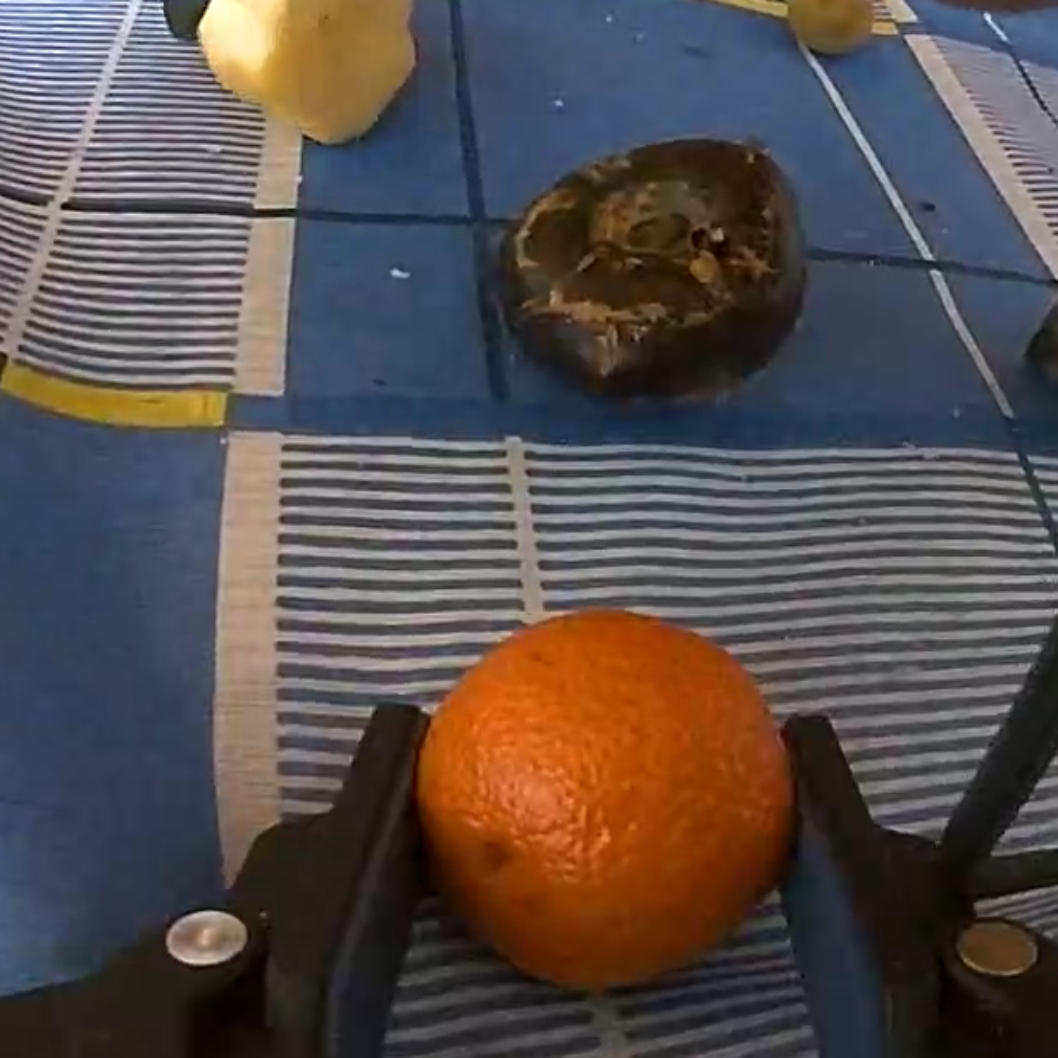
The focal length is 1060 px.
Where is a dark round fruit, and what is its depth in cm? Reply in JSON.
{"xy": [657, 278], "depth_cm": 15.2}
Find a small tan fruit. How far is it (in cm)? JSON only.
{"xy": [829, 6], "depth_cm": 25.8}
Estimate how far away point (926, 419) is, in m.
0.183
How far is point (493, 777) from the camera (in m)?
0.097
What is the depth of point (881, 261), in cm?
21.1
